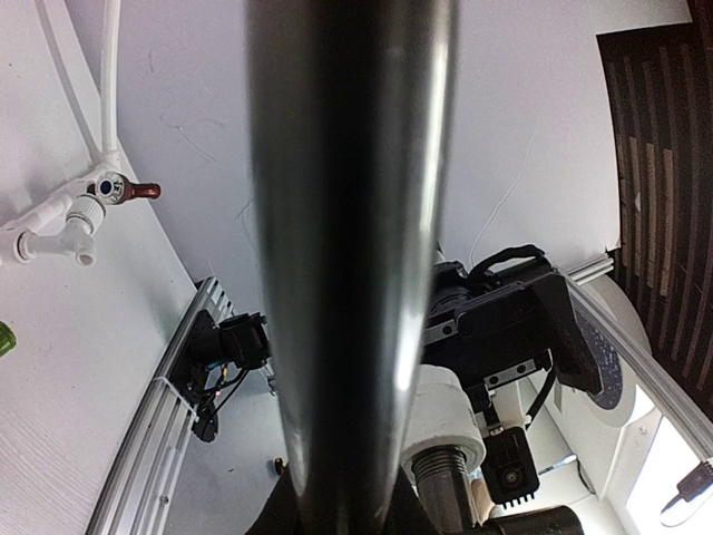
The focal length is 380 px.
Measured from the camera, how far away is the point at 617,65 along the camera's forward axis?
1601 mm

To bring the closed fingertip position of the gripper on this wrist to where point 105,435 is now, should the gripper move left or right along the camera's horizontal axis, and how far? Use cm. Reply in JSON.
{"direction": "left", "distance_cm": 29.1}

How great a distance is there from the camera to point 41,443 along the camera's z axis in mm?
267

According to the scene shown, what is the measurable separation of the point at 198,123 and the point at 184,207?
16.8cm

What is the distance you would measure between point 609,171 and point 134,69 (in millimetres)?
1007

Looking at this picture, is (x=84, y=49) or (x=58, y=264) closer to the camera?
(x=58, y=264)

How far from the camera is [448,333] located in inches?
8.95

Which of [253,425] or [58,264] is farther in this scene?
[253,425]

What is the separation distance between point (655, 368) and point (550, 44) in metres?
0.621

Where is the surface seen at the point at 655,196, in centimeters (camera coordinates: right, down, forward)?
(185.3, -38.3, 173.4)

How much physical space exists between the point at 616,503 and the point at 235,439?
496.5 centimetres

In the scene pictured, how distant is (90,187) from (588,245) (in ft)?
3.219

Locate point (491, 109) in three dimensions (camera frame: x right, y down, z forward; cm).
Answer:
(27.1, -28.2, 63.7)

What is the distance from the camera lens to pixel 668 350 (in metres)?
1.932

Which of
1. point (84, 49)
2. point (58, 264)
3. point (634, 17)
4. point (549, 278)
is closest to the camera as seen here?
point (549, 278)

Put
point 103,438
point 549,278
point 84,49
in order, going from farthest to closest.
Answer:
point 84,49
point 103,438
point 549,278

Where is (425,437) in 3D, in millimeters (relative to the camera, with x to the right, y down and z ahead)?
(29, 66, 129)

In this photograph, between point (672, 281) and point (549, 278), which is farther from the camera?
point (672, 281)

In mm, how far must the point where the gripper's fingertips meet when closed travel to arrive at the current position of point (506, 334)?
162

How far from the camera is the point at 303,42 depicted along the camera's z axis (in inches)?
1.23

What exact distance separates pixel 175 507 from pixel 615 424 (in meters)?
3.546

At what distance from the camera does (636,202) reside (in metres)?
1.956

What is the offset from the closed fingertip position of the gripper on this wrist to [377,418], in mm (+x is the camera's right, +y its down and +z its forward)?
(4, -32, -48)

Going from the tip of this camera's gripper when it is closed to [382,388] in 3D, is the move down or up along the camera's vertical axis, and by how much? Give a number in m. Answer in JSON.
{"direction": "up", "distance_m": 0.036}

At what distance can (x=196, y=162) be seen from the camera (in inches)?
25.86

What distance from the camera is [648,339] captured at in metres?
2.167

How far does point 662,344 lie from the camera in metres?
2.012
